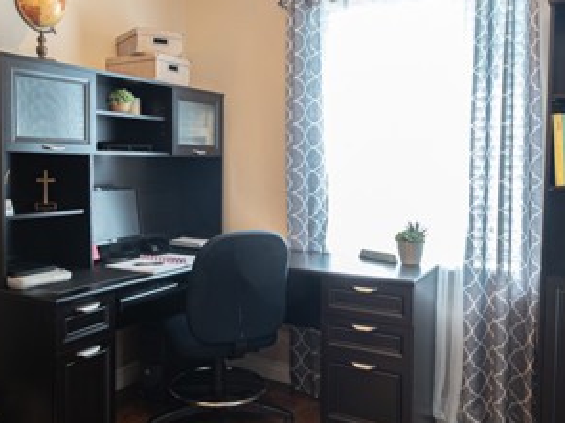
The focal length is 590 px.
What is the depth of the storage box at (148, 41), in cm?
309.6
